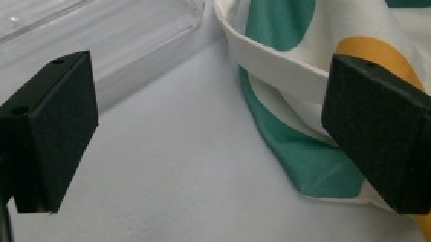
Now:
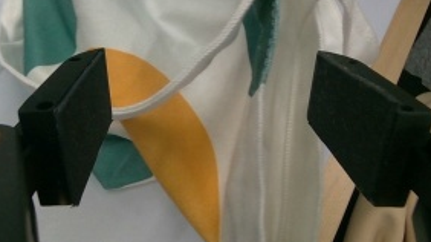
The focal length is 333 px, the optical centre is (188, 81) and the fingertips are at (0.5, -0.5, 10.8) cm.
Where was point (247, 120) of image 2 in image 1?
out of view
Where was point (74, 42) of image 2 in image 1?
[301, 33]
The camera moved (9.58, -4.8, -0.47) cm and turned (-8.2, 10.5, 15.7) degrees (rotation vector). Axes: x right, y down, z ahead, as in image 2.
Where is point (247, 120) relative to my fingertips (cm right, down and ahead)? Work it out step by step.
In image 1: out of view, so can't triangulate
Depth: about 15.5 cm
Right of the camera = (x - centre x) * depth / focal length = (247 - 188) * 15.5 / 333 = 2.7 cm
Down from the camera = (y - centre y) * depth / focal length = (120 - 81) * 15.5 / 333 = 1.8 cm
From the fingertips = (right, down, depth) - fingertips = (2.7, 1.8, 15.5) - (0.5, -0.5, 10.8) = (2.2, 2.3, 4.7) cm
Between the fingers? no
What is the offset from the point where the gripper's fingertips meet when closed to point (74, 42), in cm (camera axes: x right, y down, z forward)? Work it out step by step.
In image 1: (301, 33)
Lens distortion: small
Corrected for the turn = (301, 33) rotated by (8.2, -10.5, -15.7) degrees = (216, -34)
Shift in x = 216 - 74 = 142 px
Pixels from centre = 216 - 188 = 28 px
Depth = (focal length * move right - pixels from centre * move ahead) / shift = (333 * 9.58 - 28 * (-0.47)) / 142 = (3190.14 - (-13.16)) / 142 = 3203.3 / 142 = 22.6 cm
Right of the camera = (x - centre x) * depth / focal length = (74 - 188) * 22.6 / 333 = -7.7 cm
Down from the camera = (y - centre y) * depth / focal length = (42 - 81) * 22.6 / 333 = -2.6 cm
From the fingertips = (right, down, depth) - fingertips = (-7.7, -2.6, 22.6) - (0.5, -0.5, 10.8) = (-8.2, -2.1, 11.8) cm
Between the fingers? no
